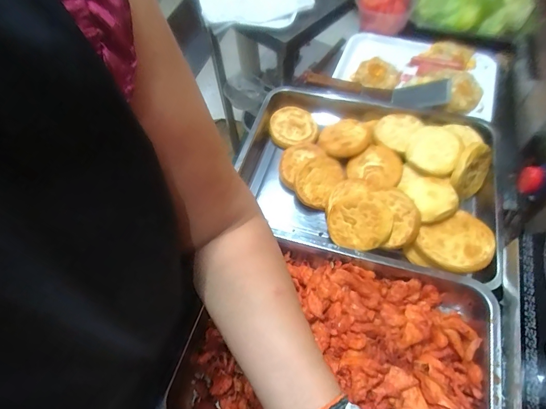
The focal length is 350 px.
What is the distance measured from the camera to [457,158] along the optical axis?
598 mm

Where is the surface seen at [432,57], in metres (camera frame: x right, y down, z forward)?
(0.438, -0.405, 0.970)

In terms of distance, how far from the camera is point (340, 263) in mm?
521

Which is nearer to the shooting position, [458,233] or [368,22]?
[458,233]

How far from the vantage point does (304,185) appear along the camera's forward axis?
62.3 centimetres

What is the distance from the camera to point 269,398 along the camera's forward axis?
29.6cm

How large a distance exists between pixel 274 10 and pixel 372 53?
13.13 inches

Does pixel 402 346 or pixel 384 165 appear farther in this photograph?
pixel 384 165

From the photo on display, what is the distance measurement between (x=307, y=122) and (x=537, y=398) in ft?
1.829

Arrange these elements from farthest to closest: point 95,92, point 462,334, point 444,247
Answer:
point 444,247 → point 462,334 → point 95,92

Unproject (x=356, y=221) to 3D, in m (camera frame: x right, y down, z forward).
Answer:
(0.132, 0.027, 0.558)

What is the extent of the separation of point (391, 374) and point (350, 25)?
171.2 cm

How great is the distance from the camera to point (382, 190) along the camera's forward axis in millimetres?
576

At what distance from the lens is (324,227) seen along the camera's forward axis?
2.009 feet

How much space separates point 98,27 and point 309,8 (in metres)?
1.003

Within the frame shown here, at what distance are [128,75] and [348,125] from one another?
57.5 centimetres

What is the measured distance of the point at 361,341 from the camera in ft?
1.509

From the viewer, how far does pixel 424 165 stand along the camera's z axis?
660 mm

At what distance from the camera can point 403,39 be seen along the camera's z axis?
1012 mm

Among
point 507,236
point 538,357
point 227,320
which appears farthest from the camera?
point 507,236

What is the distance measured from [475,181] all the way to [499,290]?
210 millimetres

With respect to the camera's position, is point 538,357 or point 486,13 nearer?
point 538,357

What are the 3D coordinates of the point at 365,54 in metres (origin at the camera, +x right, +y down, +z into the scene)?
(0.285, -0.464, 1.089)
